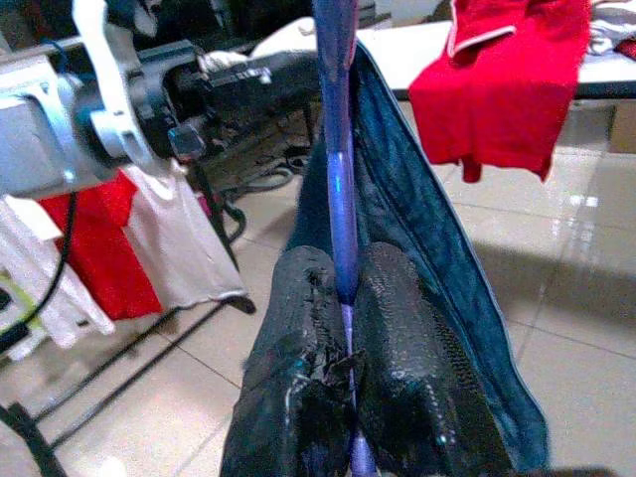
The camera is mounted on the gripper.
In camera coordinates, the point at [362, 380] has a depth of 6 cm.
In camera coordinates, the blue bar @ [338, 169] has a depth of 9 cm.
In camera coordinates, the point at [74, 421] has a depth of 110 cm.
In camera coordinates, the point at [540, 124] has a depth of 57 cm.
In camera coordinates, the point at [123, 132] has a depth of 20 cm.
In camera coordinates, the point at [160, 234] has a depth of 119 cm.
